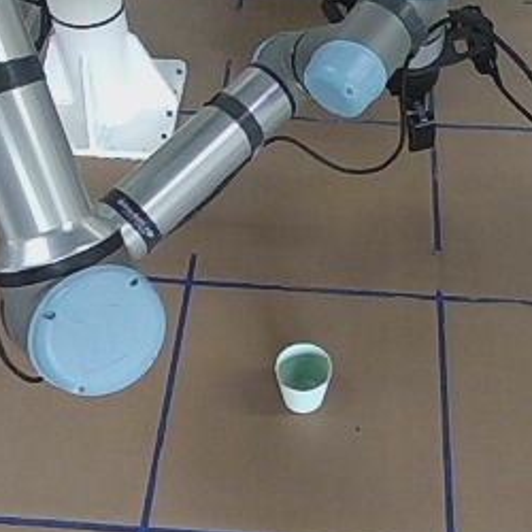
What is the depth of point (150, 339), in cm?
68.7
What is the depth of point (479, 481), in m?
1.064
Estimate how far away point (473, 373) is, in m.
1.163
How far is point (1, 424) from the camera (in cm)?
111.7
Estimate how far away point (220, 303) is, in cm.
123.2
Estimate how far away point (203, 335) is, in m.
1.198
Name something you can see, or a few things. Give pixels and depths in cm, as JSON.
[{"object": "green plastic cup", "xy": [303, 369], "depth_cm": 112.5}]
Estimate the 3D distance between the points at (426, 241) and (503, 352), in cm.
23.4
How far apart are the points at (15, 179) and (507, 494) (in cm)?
75.1
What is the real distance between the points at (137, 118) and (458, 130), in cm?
59.6
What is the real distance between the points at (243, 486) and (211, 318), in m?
0.282
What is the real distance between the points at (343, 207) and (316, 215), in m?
0.052
